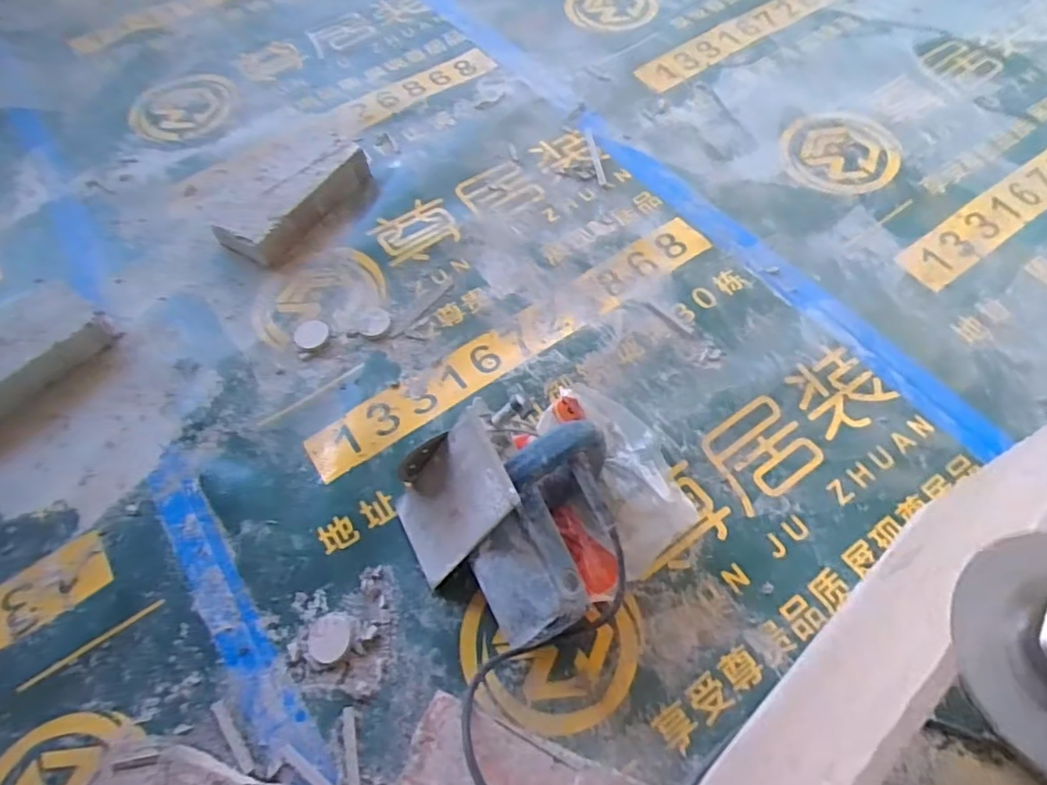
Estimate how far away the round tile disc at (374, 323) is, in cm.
76.1
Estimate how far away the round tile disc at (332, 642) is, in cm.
57.9
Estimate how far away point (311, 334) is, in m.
0.754
